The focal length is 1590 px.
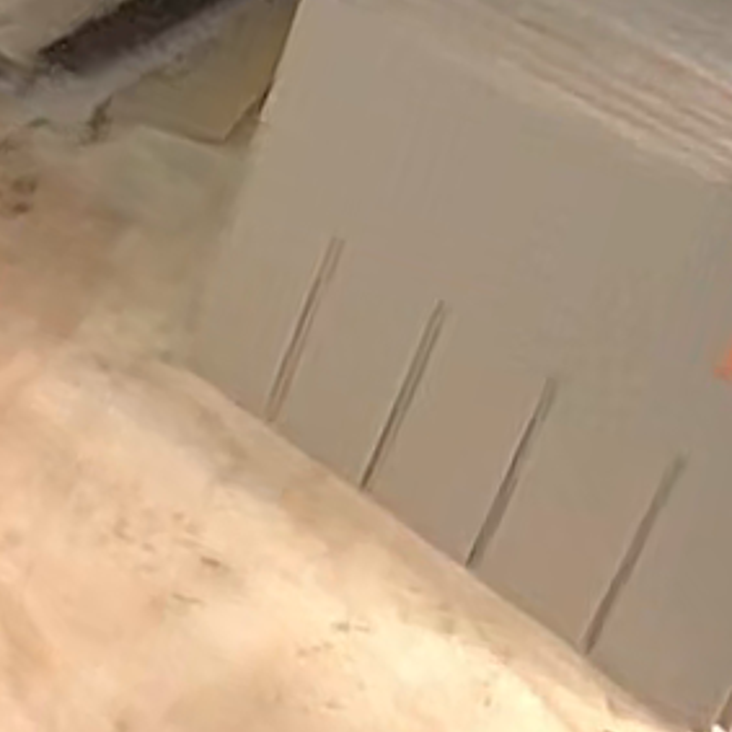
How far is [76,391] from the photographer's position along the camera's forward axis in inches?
33.12

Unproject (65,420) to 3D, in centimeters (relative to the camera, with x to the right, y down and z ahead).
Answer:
(-15.3, 2.9, 82.7)

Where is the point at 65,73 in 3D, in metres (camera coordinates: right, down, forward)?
(-0.189, -0.184, 1.037)

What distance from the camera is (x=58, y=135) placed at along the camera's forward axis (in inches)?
39.62

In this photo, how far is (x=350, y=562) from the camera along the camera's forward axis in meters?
0.740

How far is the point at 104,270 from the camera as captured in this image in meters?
0.908

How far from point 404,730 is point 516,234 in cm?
22.7

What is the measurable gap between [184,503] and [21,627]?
0.327 feet

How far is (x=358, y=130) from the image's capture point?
73.9 cm

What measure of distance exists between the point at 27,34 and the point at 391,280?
35.6 centimetres

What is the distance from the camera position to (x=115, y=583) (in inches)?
29.39

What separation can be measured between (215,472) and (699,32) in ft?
1.031

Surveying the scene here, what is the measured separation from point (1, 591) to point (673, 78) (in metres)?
0.387

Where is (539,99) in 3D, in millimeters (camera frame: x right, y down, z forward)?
(78, -119, 716)

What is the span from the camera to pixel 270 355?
2.564ft

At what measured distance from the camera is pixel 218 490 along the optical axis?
789 mm

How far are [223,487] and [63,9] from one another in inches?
13.94

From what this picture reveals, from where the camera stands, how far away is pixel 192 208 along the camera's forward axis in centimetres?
95.0
